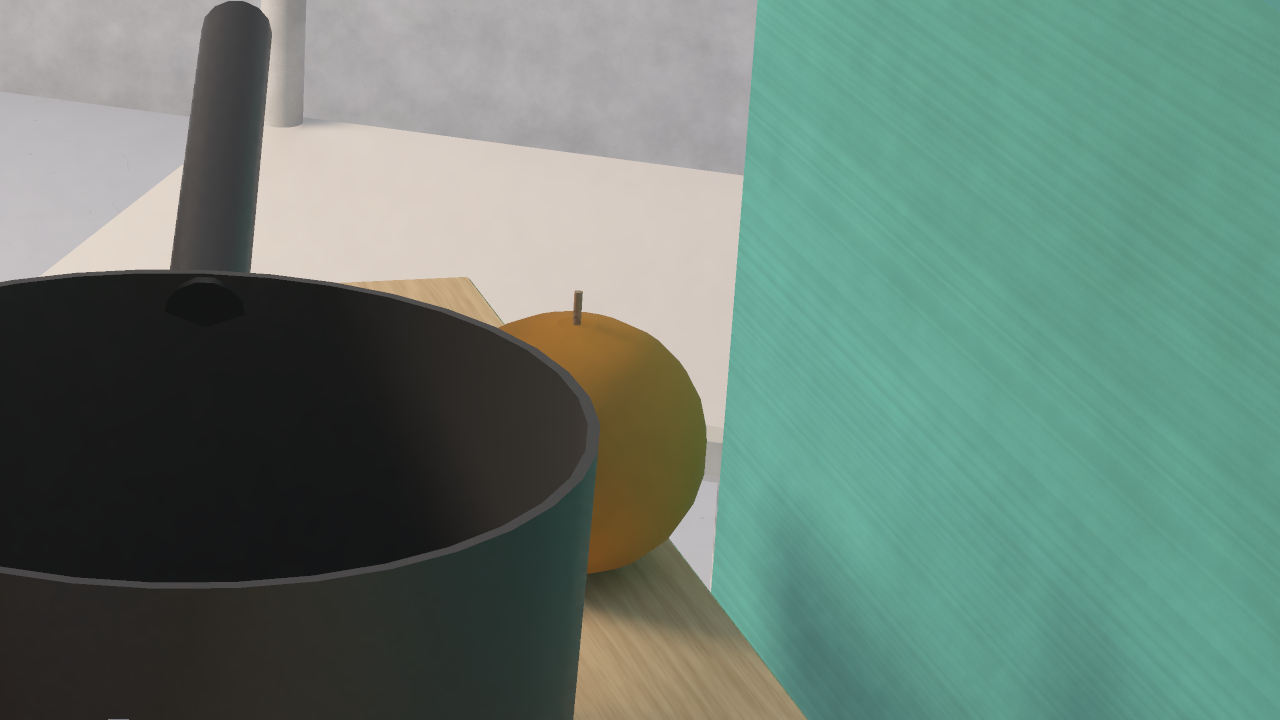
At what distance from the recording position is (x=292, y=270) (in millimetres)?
1801

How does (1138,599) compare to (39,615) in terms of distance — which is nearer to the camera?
(39,615)

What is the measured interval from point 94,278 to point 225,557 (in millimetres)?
88

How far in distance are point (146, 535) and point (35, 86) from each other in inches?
110.70

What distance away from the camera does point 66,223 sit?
10.646ft

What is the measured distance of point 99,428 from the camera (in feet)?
2.89

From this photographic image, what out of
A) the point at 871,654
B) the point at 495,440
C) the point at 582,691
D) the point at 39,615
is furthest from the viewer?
the point at 871,654

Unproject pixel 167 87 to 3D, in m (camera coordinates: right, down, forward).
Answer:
(-0.519, -0.299, 3.597)

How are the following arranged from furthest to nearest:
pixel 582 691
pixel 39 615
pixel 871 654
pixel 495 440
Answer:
1. pixel 871 654
2. pixel 582 691
3. pixel 495 440
4. pixel 39 615

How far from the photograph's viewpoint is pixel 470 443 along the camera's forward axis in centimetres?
86.0

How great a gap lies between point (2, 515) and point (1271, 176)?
350 millimetres

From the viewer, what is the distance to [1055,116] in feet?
3.26

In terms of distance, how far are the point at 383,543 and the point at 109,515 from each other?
0.07m

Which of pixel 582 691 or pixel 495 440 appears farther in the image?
pixel 582 691

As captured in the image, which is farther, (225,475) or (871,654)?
(871,654)

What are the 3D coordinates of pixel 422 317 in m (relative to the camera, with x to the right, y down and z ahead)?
(-0.057, -0.011, 0.861)

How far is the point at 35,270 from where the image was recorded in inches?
122.55

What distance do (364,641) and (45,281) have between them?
197mm

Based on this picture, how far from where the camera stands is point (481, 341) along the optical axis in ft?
2.79

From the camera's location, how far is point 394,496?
881mm

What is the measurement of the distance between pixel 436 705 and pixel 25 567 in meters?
0.20

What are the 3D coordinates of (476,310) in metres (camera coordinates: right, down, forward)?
(-0.060, -0.018, 1.195)

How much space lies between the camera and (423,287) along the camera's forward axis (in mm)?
1214
